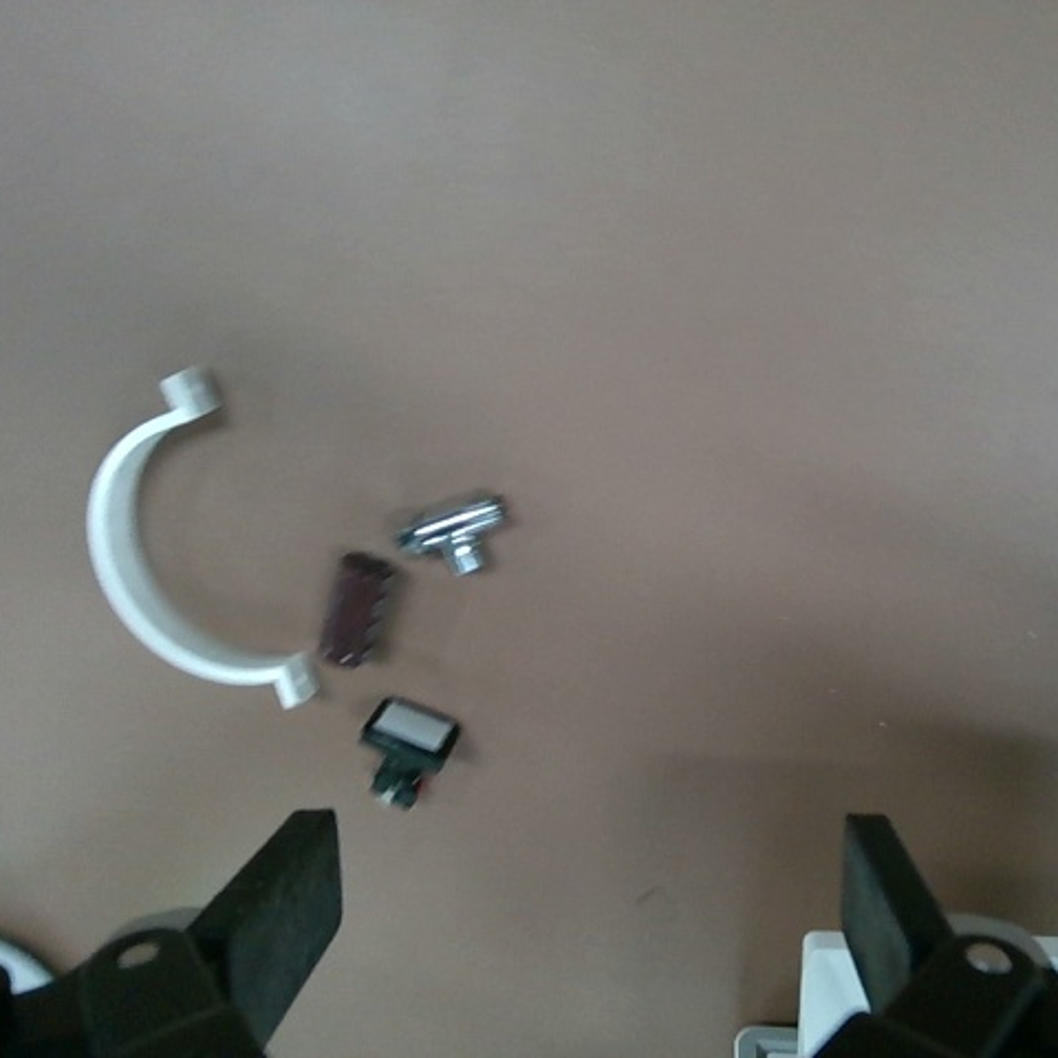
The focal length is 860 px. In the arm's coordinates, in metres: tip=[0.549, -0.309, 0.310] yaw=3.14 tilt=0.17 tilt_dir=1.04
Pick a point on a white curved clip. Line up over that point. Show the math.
White curved clip: pixel (117, 552)
Going straight down, the gripper lands at: (673, 518)
Offset right in the image ~ -0.323 m
Offset up in the image ~ -0.018 m
Image right, in the arm's axes = (cos(yaw), sin(yaw)) = (cos(3.14), sin(3.14)) = (-1.000, 0.002)
Image up, in the arm's axes = (-sin(yaw), cos(yaw)) = (-0.002, -1.000)
Move = offset right * image right + offset up * image up = -0.323 * (-1.000, 0.002) + (-0.018) * (-0.002, -1.000) = (0.323, 0.017) m
Goal = tip + move = (0.549, -0.309) + (0.323, 0.017) = (0.872, -0.292) m
Length of the move = sqrt(0.323**2 + 0.017**2) = 0.323 m
Lined up before the move (within 0.02 m)? 0.323 >= 0.02, so no
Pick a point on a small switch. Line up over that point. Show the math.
Small switch: pixel (406, 735)
Going straight down, the gripper lands at: (673, 518)
Offset right in the image ~ -0.155 m
Offset up in the image ~ -0.123 m
Image right, in the arm's axes = (cos(yaw), sin(yaw)) = (cos(3.14), sin(3.14)) = (-1.000, 0.002)
Image up, in the arm's axes = (-sin(yaw), cos(yaw)) = (-0.002, -1.000)
Move = offset right * image right + offset up * image up = -0.155 * (-1.000, 0.002) + (-0.123) * (-0.002, -1.000) = (0.155, 0.123) m
Goal = tip + move = (0.549, -0.309) + (0.155, 0.123) = (0.704, -0.186) m
Length of the move = sqrt(0.155**2 + 0.123**2) = 0.198 m
Lined up before the move (within 0.02 m)? 0.198 >= 0.02, so no
